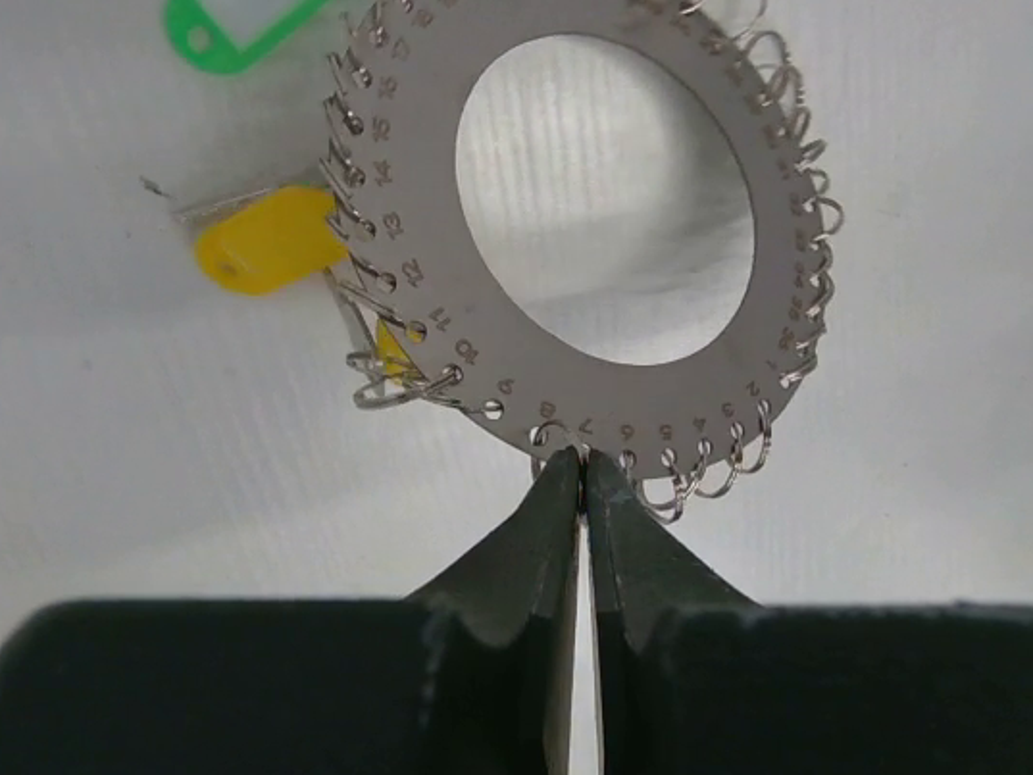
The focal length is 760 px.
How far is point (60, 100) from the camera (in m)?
0.174
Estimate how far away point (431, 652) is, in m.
0.033
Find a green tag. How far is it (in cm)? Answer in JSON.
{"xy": [233, 8], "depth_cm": 17.8}
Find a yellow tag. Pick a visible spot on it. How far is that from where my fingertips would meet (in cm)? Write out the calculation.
Where the fingertips would meet: pixel (582, 464), depth ≈ 14.9 cm
Yellow tag: pixel (276, 241), depth ≈ 18.8 cm
Forward = object depth - fingertip depth = 18.8 - 14.9 = 3.9 cm
Right of the fingertips ≈ -7.7 cm
Down from the fingertips ≈ -5.1 cm
Straight-line distance = √(forward² + right² + down²) = √(3.9² + (-7.7)² + (-5.1)²) = 10.0 cm
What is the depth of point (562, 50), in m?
0.206
